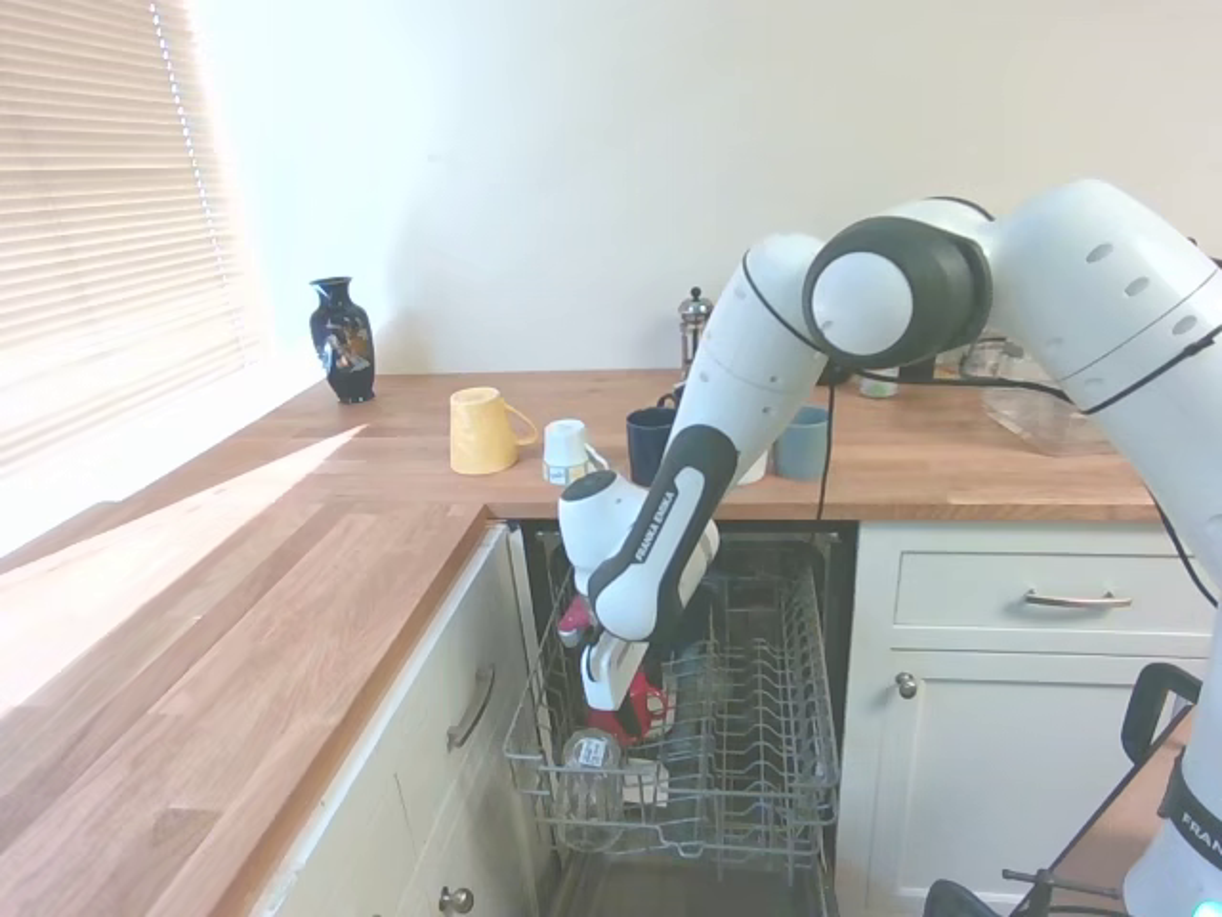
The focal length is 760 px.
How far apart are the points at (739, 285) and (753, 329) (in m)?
0.041
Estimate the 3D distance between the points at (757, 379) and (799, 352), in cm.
4.1
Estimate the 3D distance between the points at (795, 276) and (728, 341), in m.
0.079
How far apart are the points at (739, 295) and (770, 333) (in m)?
0.043
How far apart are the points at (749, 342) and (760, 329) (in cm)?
1.5
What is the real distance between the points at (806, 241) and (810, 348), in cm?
8.7
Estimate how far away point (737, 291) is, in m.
0.642
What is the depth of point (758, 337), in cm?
63.1
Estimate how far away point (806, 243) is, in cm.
61.8
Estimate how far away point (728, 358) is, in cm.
65.5
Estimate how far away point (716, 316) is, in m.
0.671
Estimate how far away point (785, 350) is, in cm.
63.1
